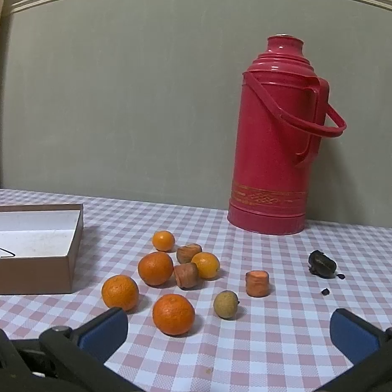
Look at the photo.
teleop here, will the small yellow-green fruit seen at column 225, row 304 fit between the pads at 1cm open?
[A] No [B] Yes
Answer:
A
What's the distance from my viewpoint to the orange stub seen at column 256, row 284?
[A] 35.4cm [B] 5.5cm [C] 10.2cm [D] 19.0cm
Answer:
A
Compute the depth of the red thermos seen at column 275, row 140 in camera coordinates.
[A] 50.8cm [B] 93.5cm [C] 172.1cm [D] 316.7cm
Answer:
A
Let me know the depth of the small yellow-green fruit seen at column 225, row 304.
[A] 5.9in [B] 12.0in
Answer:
B
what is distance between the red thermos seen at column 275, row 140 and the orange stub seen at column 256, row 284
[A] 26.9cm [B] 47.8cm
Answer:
A
